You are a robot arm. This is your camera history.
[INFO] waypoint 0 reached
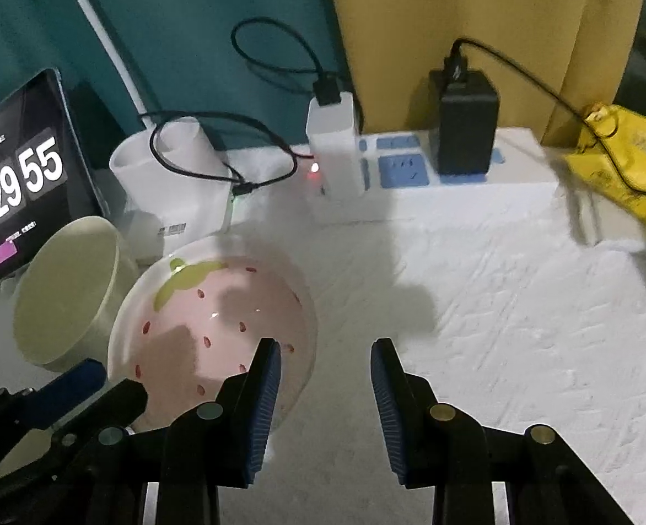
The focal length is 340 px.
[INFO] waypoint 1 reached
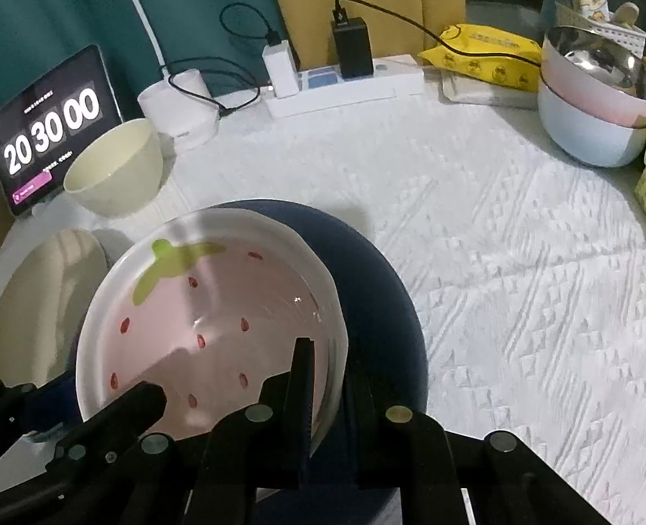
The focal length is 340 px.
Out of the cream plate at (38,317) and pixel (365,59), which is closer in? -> cream plate at (38,317)
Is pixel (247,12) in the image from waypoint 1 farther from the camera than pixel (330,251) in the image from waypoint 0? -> yep
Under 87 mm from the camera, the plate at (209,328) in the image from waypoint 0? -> nope
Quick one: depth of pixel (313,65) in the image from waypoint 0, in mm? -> 243
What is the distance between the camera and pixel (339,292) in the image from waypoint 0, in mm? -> 217
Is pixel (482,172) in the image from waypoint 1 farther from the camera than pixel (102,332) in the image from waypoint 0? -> yep
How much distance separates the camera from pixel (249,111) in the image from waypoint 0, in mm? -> 271
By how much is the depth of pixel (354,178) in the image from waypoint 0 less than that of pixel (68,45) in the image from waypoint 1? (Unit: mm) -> 119
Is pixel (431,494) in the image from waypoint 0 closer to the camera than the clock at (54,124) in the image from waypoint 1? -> yep
